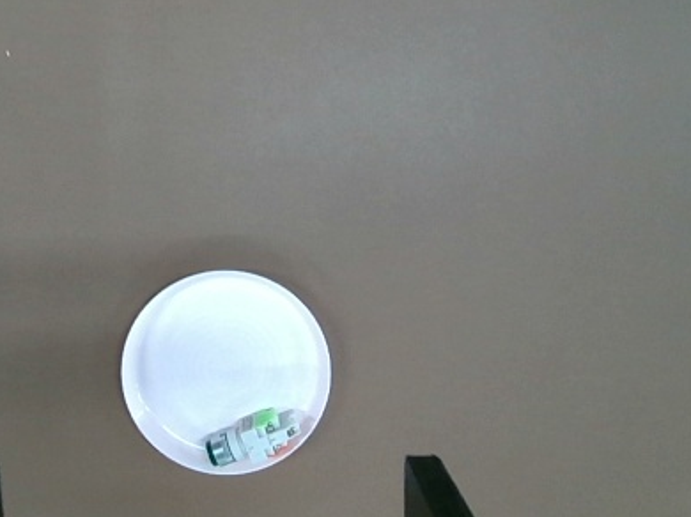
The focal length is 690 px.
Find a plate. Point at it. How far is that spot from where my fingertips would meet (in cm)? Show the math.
Where the fingertips would meet: pixel (203, 471), depth ≈ 16.4 cm
Plate: pixel (222, 347), depth ≈ 61.5 cm
Forward = object depth - fingertip depth = 61.5 - 16.4 = 45.1 cm
Right of the fingertips ≈ -1.2 cm
Down from the fingertips ≈ 5.3 cm
Straight-line distance = √(forward² + right² + down²) = √(45.1² + (-1.2)² + 5.3²) = 45.4 cm
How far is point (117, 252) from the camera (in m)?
0.614
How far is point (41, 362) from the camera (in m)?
0.623
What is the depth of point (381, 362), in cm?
61.9
